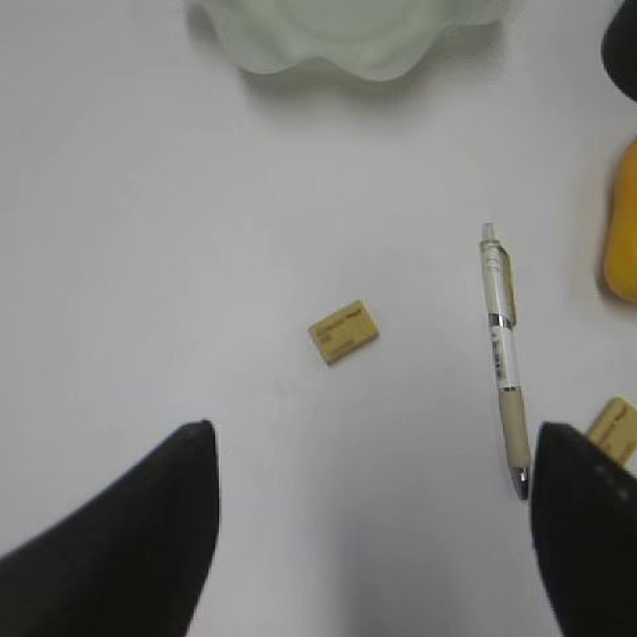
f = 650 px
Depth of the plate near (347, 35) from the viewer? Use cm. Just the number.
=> 39.5
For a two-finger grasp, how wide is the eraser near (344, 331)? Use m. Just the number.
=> 0.022
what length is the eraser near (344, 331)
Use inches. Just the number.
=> 1.3
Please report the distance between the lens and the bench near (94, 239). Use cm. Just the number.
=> 35.9
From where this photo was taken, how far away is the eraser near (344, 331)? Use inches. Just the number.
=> 13.3
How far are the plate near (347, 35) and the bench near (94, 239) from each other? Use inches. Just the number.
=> 7.5
